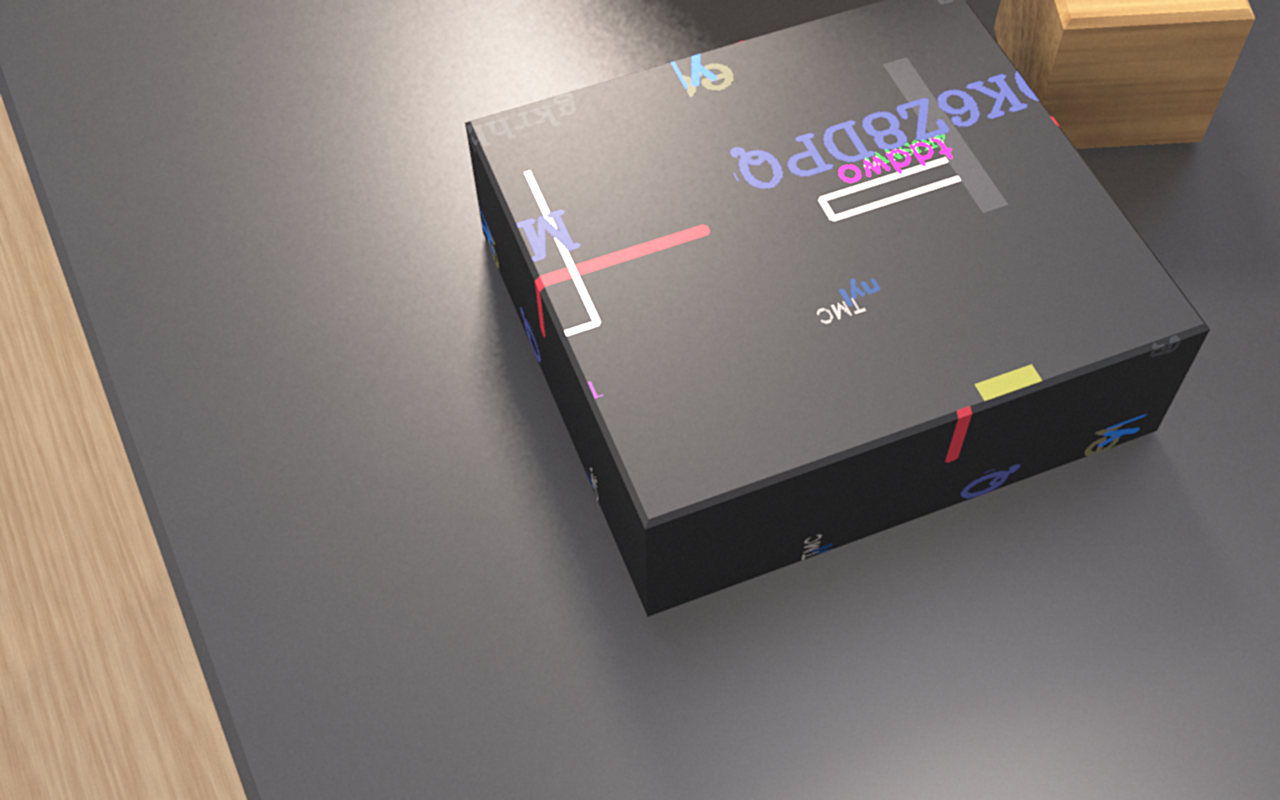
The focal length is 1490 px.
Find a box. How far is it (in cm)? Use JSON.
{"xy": [821, 289], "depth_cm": 21.1}
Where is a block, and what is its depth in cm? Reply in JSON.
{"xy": [1126, 64], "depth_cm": 24.4}
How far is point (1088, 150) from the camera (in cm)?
26.2
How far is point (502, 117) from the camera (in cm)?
23.0
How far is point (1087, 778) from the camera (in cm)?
20.1
